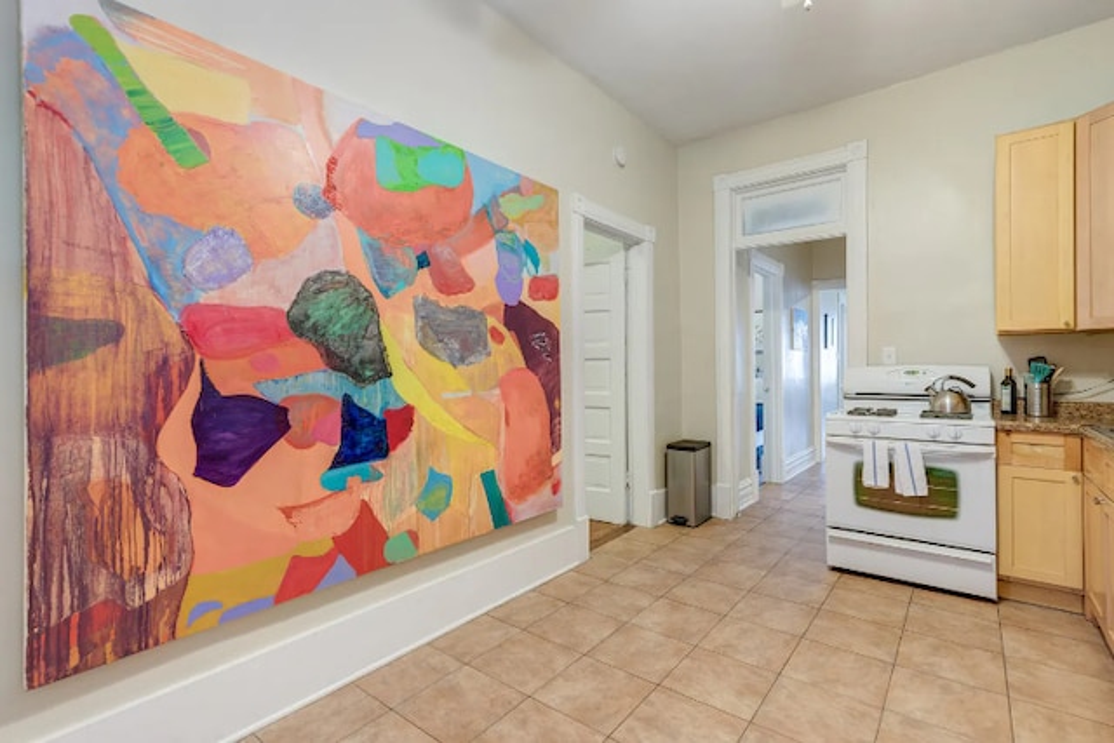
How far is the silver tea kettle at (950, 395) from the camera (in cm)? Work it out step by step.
Edge pixels: (926, 387), (975, 387)
True span ≈ 28.4 cm
Span in pixels = 975 − 926 = 49 px
Focal length ≈ 530 px
Depth = focal length × true span ÷ span in pixels = 530 × 28.4 ÷ 49 = 307.2 cm
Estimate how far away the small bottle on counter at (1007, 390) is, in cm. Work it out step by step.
Edge pixels: (1007, 366), (1008, 415)
True span ≈ 27.9 cm
Span in pixels = √((1008 − 1007)² + (415 − 366)²) = 49 px
Depth = focal length × true span ÷ span in pixels = 530 × 27.9 ÷ 49 = 301.8 cm
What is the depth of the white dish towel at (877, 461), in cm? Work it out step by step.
Edge pixels: (876, 440), (876, 489)
True span ≈ 27.2 cm
Span in pixels = 489 − 440 = 49 px
Depth = focal length × true span ÷ span in pixels = 530 × 27.2 ÷ 49 = 294.2 cm
